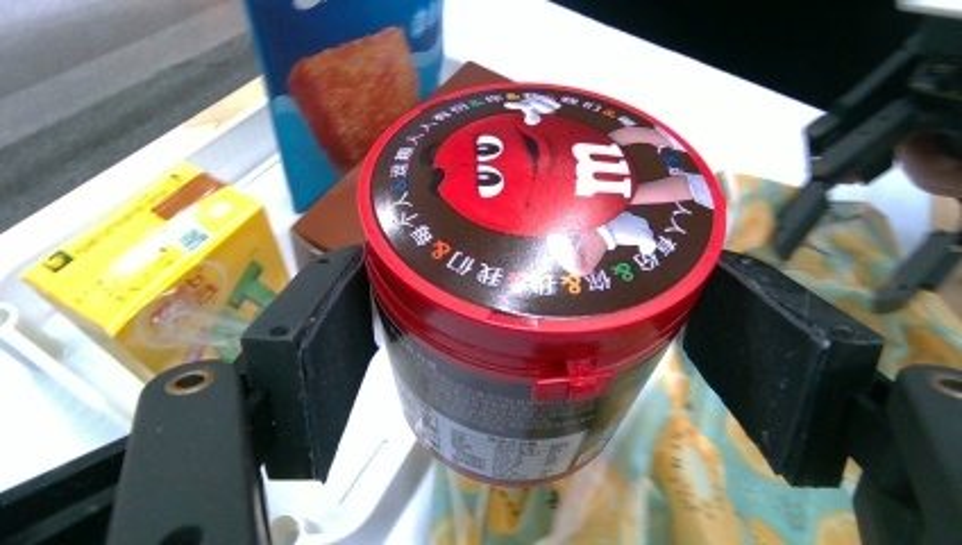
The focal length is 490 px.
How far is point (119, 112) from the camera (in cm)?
128.5
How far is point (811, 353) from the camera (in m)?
0.069
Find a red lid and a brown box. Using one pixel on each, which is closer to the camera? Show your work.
Red lid: pixel (543, 205), depth ≈ 7.7 cm
Brown box: pixel (325, 228), depth ≈ 24.2 cm
Comparison: 7.7 < 24.2
Answer: red lid
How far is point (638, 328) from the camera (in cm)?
6.8
